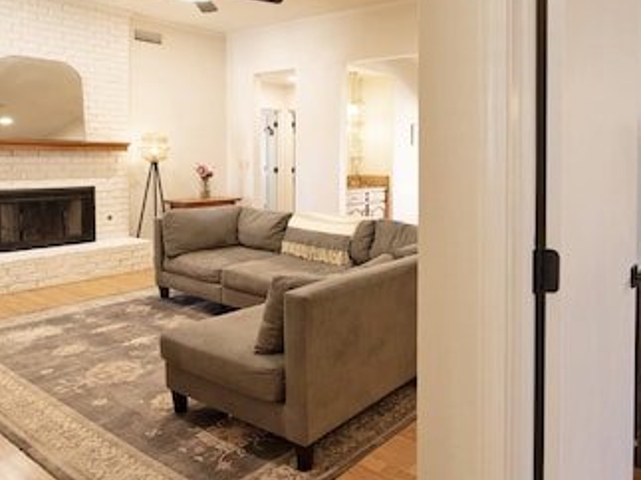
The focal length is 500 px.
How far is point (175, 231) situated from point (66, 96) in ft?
7.64

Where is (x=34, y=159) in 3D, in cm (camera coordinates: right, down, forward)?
(-282, -90, 601)

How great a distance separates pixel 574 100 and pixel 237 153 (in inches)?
260

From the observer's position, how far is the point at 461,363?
100 centimetres

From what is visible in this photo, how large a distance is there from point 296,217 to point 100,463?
252 cm

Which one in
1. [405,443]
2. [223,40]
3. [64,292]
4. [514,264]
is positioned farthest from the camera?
[223,40]

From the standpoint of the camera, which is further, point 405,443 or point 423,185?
point 405,443

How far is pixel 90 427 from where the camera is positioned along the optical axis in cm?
286

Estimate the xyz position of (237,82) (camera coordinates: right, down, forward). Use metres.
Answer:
(-1.06, -2.18, 7.10)

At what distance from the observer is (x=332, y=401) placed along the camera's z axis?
2.40 metres

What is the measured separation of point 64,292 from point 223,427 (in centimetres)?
321

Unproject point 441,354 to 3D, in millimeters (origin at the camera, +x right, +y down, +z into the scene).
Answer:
(255, 230, 1033)

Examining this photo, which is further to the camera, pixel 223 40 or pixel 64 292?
pixel 223 40

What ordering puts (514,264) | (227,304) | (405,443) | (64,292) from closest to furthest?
(514,264)
(405,443)
(227,304)
(64,292)

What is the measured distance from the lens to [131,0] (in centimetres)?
571

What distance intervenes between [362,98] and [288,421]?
6.93 meters

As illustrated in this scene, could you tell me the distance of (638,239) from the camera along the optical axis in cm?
178

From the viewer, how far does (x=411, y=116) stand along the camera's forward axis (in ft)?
22.7

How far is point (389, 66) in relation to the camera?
620 cm

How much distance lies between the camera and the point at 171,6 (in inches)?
230

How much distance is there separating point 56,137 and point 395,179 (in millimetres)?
4030

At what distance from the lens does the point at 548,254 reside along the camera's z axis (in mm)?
982

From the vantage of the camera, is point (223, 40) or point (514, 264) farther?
point (223, 40)
